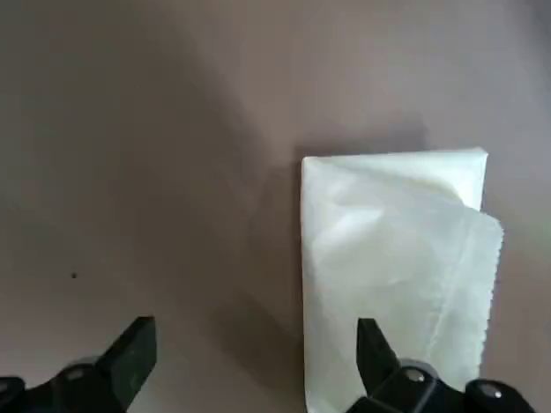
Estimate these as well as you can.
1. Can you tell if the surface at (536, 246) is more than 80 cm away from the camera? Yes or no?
No.
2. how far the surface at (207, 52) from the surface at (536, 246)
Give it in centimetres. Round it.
About 53 cm apart.
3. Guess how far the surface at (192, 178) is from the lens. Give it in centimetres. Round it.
Approximately 26 cm.
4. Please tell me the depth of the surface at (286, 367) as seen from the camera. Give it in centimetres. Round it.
Maybe 30 cm.
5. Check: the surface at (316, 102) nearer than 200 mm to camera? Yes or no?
No.
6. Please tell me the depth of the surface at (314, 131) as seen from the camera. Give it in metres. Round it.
0.32 m or so.
